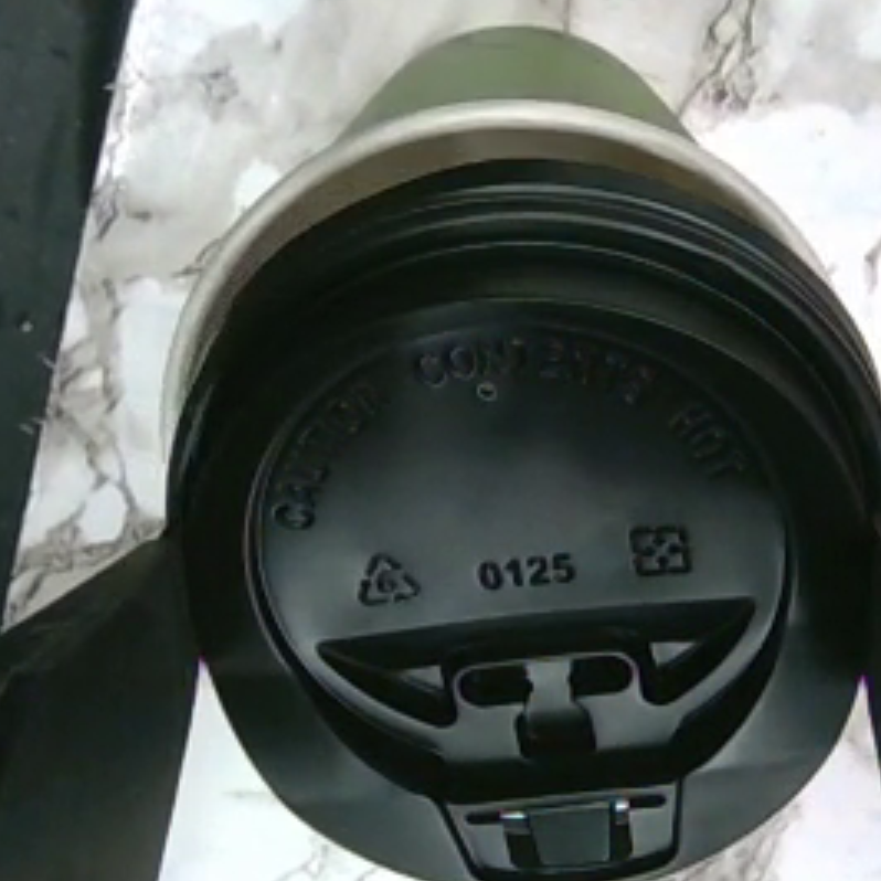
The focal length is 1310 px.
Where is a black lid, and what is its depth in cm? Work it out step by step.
Position in the image: (534, 475)
Endpoints: (177, 528), (869, 528)
Apparent size = 869 − 177 = 692 px
Real size ≈ 7.5 cm
Depth = focal length × real size / apparent size = 1310 × 7.5 / 692 = 14.2 cm
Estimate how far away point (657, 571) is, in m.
0.143
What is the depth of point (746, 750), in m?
0.151
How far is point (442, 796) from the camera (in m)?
0.151
